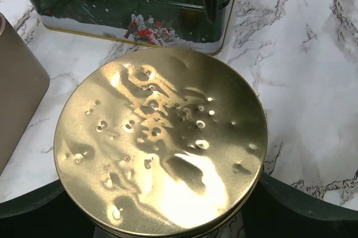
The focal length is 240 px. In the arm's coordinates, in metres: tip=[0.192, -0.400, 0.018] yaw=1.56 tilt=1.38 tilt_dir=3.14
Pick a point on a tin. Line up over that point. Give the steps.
Tin: pixel (132, 17)
Spot straight below the gripper: (171, 164)
Offset right in the image: about -0.031 m
Offset up in the image: about 0.111 m
Image right, in the arm's axes = (cos(yaw), sin(yaw)) = (cos(1.56), sin(1.56)) = (0.011, 1.000)
Image up, in the arm's axes = (-sin(yaw), cos(yaw)) = (-1.000, 0.011)
Move = offset right * image right + offset up * image up = -0.031 * (0.011, 1.000) + 0.111 * (-1.000, 0.011) = (-0.111, -0.030) m
Goal = tip + move = (0.192, -0.400) + (-0.111, -0.030) = (0.081, -0.430) m
Length of the move = sqrt((-0.111)^2 + (-0.030)^2) = 0.115 m
Lined up before moving (within 0.02 m)? 0.115 >= 0.02, so no
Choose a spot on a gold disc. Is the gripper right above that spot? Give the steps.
Gold disc: pixel (162, 146)
Spot straight below the gripper: (171, 164)
Offset right in the image: about 0.002 m
Offset up in the image: about -0.018 m (as if seen from straight overhead; perspective puts the point's pixel above the landing spot)
Image right, in the arm's axes = (cos(yaw), sin(yaw)) = (cos(1.56), sin(1.56)) = (0.011, 1.000)
Image up, in the arm's axes = (-sin(yaw), cos(yaw)) = (-1.000, 0.011)
Move = offset right * image right + offset up * image up = 0.002 * (0.011, 1.000) + (-0.018) * (-1.000, 0.011) = (0.018, 0.002) m
Goal = tip + move = (0.192, -0.400) + (0.018, 0.002) = (0.210, -0.398) m
Length of the move = sqrt(0.018^2 + 0.002^2) = 0.018 m
Lined up (within 0.02 m)? 0.018 < 0.02, so yes
